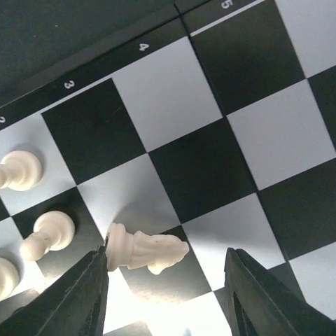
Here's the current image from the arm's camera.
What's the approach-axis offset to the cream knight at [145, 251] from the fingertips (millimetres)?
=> 8 mm
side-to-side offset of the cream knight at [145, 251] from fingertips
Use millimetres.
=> Left by 8 mm
